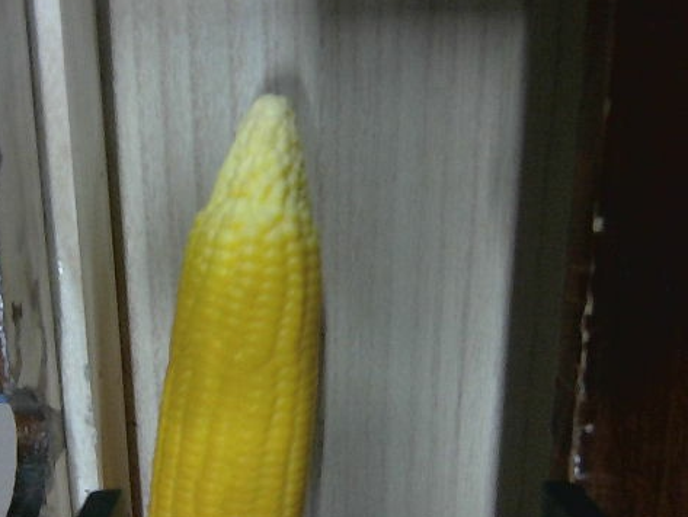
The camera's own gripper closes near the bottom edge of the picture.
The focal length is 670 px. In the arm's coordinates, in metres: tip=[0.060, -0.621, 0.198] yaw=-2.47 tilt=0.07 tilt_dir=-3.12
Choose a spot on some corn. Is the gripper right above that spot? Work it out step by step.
Corn: pixel (243, 389)
Going straight down, the gripper lands at: (308, 428)
Gap right in the image ≈ -0.019 m
Gap up in the image ≈ 0.015 m
Image right, in the arm's axes = (cos(yaw), sin(yaw)) = (cos(-2.47), sin(-2.47)) = (-0.783, -0.622)
Image up, in the arm's axes = (-sin(yaw), cos(yaw)) = (0.622, -0.783)
Move = gap right · image right + gap up · image up = -0.019 · (-0.783, -0.622) + 0.015 · (0.622, -0.783) = (0.024, 0.000) m
New position = tip + move = (0.060, -0.621) + (0.024, 0.000) = (0.084, -0.621) m
Distance to move = √(0.024² + 0.000²) = 0.024 m
Lined up (within 0.02 m)? 0.024 ≥ 0.02, so no
